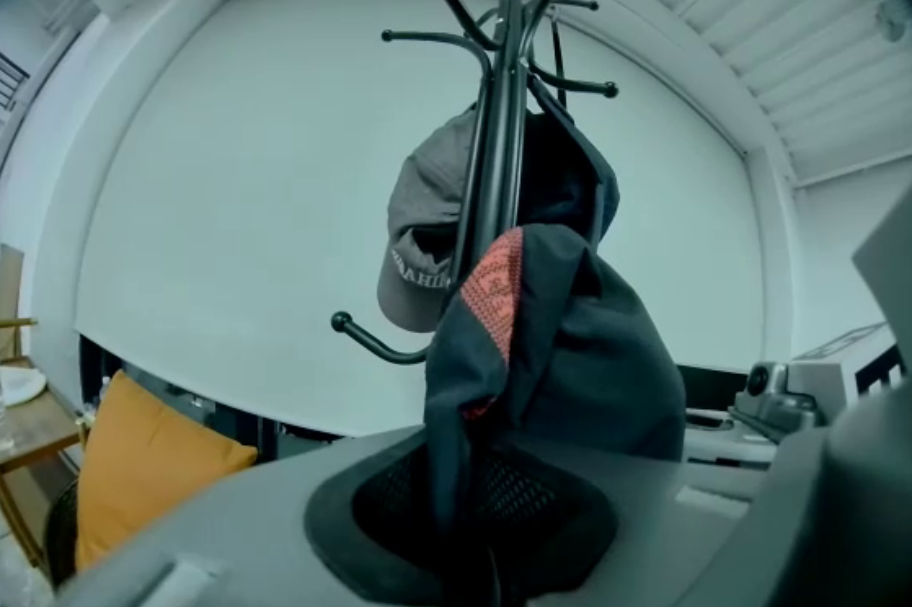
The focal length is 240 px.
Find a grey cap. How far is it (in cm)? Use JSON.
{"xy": [428, 191], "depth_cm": 23.5}
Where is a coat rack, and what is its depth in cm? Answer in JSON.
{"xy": [486, 214], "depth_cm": 19.2}
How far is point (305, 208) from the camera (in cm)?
52.6
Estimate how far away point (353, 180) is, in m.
0.549
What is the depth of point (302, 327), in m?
0.511
